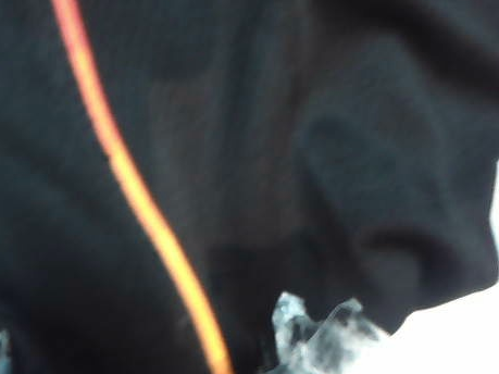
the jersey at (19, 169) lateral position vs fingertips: 2.3 centimeters to the left.
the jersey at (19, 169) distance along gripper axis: 2.1 centimeters.
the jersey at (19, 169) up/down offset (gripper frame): 2.9 centimeters up.
